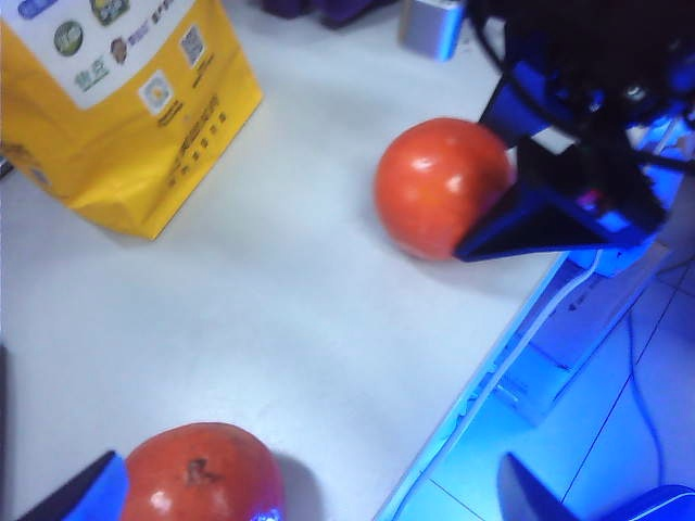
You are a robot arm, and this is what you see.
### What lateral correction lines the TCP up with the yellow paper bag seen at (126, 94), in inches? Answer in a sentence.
The lateral move that lines the hand up with the yellow paper bag seen at (126, 94) is 4.6 in to the left.

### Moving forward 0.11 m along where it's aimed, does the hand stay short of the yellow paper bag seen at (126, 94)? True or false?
True.

